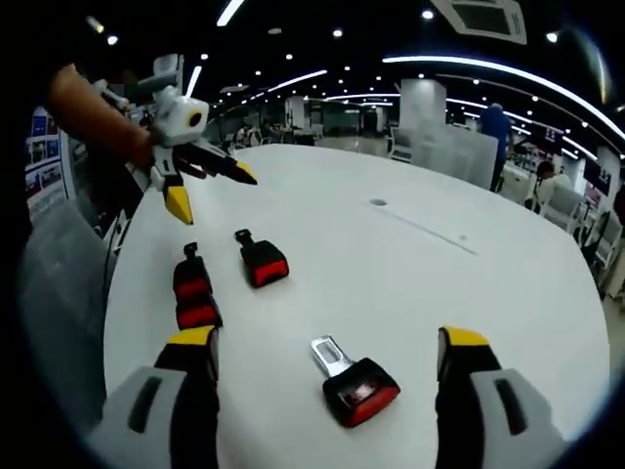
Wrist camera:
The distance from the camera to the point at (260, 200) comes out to 51 cm.
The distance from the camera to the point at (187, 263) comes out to 25 cm.
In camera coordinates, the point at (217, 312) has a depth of 19 cm.
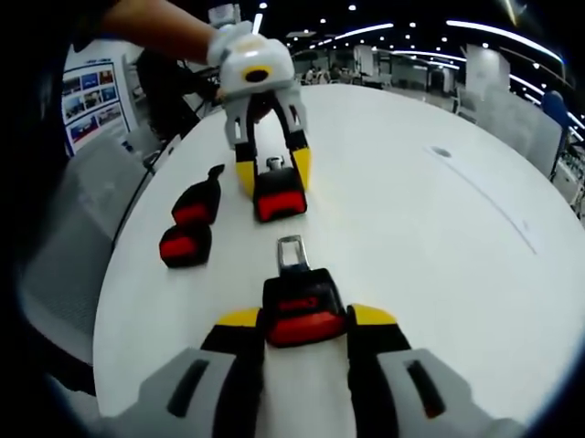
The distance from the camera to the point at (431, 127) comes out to 41 cm.
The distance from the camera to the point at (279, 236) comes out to 18 cm.
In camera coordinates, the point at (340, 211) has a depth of 20 cm.
